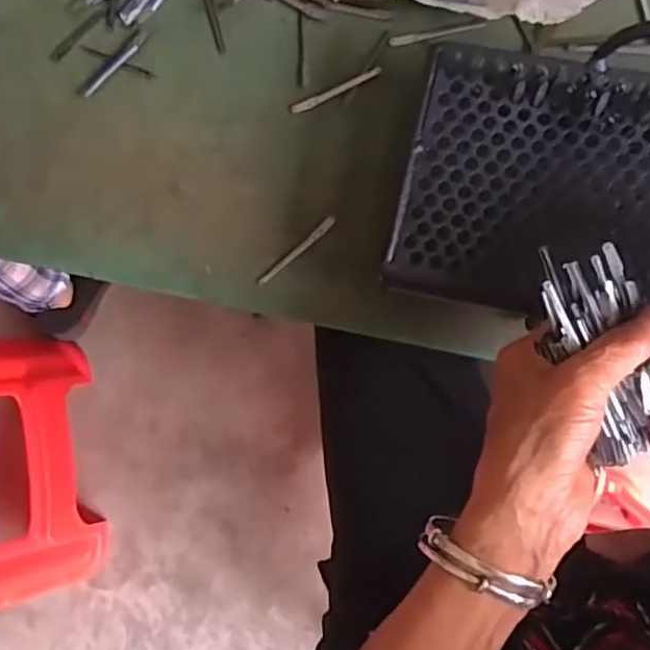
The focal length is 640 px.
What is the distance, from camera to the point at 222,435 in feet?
3.50

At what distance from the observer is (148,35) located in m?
0.48

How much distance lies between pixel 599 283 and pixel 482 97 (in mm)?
136

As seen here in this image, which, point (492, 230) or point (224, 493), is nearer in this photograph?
point (492, 230)

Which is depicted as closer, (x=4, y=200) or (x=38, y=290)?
(x=4, y=200)

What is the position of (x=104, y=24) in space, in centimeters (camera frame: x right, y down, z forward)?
(-16.4, -22.5, 49.0)

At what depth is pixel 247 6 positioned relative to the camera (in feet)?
1.55

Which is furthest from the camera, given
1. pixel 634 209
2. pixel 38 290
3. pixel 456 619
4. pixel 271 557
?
pixel 271 557

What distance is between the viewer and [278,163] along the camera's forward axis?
18.16 inches

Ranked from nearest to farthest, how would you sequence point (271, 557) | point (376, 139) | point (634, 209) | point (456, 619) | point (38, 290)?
point (456, 619)
point (634, 209)
point (376, 139)
point (38, 290)
point (271, 557)

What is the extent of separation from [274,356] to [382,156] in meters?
0.64

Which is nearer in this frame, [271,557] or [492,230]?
[492,230]

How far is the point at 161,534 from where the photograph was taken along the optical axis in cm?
104.7

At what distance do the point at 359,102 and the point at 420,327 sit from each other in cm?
16.5

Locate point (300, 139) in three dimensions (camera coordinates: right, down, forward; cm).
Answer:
(-1.7, -13.2, 45.9)

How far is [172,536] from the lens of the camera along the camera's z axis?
1045mm

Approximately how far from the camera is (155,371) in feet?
3.56

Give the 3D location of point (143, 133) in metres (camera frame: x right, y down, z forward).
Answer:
(-0.130, -0.137, 0.469)

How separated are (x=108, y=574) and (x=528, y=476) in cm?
96.5

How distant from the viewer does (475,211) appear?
0.37m

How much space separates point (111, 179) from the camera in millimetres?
466

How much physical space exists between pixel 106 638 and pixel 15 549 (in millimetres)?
273

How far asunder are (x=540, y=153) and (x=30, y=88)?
372mm
